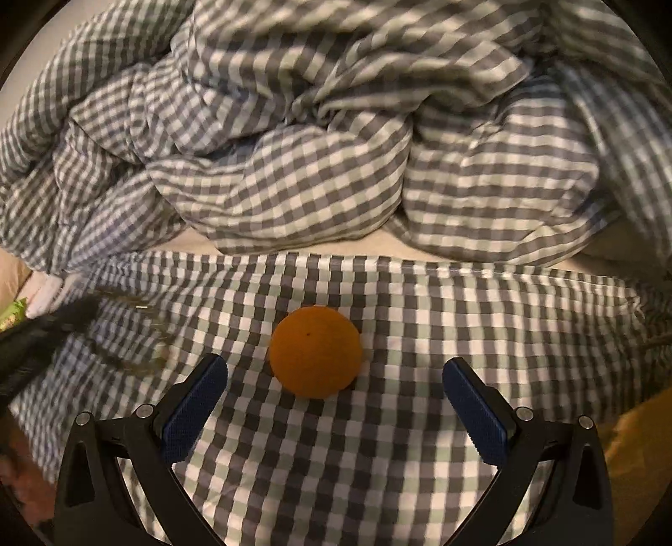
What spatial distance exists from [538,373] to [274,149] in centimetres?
26.5

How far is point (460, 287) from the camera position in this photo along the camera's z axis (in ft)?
0.578

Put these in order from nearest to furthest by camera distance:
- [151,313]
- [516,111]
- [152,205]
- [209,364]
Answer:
[209,364]
[516,111]
[151,313]
[152,205]

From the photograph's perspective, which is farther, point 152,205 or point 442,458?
point 152,205

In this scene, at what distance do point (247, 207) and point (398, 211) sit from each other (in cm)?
13.4

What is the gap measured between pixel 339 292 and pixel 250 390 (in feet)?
0.313

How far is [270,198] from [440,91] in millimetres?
154

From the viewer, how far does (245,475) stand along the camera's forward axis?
117 millimetres

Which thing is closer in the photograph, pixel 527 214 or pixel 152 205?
pixel 527 214

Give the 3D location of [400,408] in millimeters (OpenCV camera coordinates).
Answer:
(38, 74, 137)

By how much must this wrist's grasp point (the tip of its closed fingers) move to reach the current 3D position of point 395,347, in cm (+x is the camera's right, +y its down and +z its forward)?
(3.8, 0.6, 3.3)

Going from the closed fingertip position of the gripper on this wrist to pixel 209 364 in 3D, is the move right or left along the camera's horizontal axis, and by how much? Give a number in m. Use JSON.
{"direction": "left", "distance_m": 0.054}

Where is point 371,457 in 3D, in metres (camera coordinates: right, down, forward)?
(0.020, 0.098, 0.121)

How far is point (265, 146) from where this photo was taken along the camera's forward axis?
0.195 meters

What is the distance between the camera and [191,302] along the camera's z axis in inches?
8.07

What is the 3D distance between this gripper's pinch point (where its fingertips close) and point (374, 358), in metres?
0.040

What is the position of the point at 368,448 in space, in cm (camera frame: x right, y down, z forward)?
(1.9, 9.4, 12.5)

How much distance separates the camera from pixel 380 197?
0.194 metres

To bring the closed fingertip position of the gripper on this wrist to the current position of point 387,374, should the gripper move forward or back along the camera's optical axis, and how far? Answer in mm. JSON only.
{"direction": "forward", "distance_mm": 23}

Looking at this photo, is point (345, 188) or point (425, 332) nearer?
point (425, 332)

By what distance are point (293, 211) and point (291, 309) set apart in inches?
3.03

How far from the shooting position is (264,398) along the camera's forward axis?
0.152 meters

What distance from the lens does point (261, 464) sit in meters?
0.122

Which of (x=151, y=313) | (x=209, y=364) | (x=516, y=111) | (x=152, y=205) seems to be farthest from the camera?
(x=152, y=205)

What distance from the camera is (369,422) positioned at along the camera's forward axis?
0.442 ft

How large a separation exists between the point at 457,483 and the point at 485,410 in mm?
79

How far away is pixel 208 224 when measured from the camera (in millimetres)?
221
